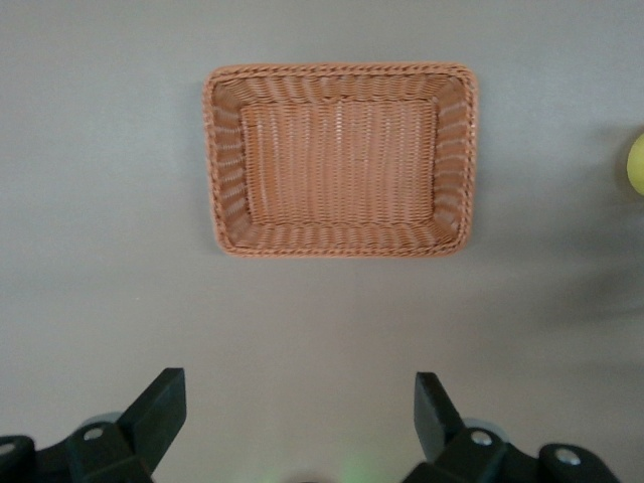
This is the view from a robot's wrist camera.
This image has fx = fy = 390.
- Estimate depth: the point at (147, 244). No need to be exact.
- around 60 cm
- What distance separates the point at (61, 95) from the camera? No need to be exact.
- around 55 cm
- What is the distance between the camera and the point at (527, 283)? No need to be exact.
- around 60 cm
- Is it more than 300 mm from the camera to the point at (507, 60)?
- yes
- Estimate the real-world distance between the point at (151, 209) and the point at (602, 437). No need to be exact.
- around 83 cm
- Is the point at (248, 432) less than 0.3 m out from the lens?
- no
